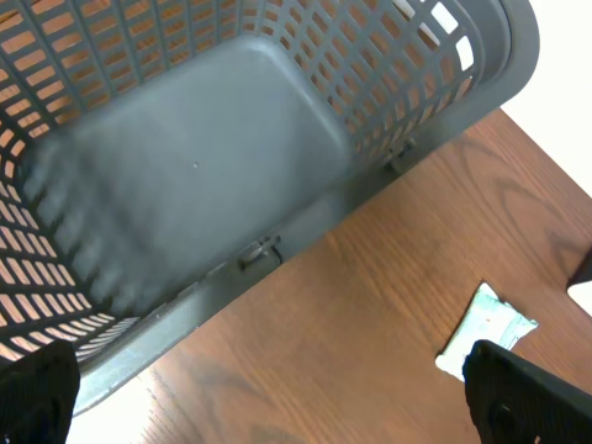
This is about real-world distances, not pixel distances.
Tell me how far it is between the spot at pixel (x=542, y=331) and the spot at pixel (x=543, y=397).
Approx. 57.4 centimeters

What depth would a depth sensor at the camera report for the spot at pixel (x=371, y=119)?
Approx. 48.5 centimeters

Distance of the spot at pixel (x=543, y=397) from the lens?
Approx. 7.2 centimeters

